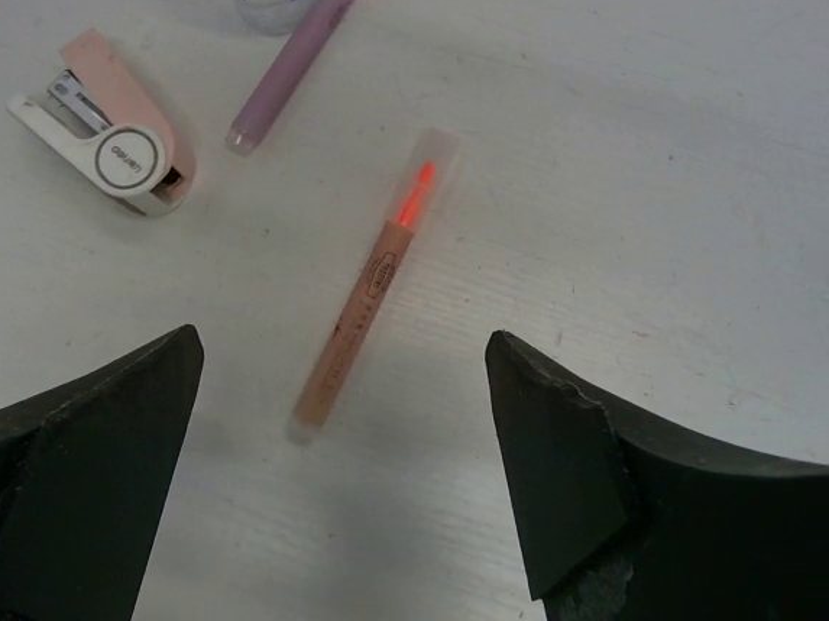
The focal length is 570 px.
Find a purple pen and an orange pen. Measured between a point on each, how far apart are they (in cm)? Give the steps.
Purple pen: pixel (274, 77), depth ≈ 20.9 cm
Orange pen: pixel (434, 149), depth ≈ 21.3 cm
Offset in the image plane ≈ 6.5 cm
Depth offset = 21.3 - 20.9 = 0.4 cm
Total distance = √(offset in the image plane² + depth offset²) = √(6.5² + 0.4²) = 6.5 cm
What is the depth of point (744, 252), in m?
0.21
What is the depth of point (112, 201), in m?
0.21
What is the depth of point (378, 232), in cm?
21.0
